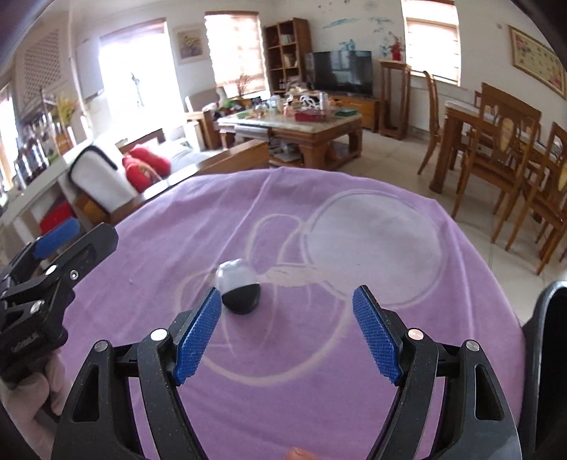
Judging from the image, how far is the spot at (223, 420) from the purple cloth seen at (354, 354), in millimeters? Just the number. 104
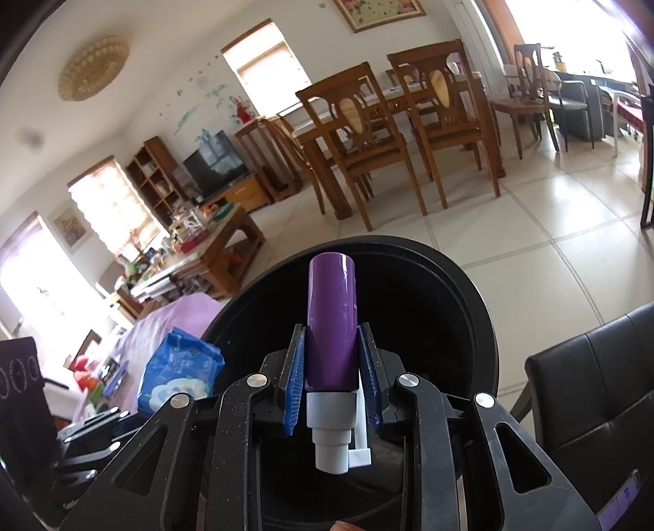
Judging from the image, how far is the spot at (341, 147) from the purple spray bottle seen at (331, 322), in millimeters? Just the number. 1624
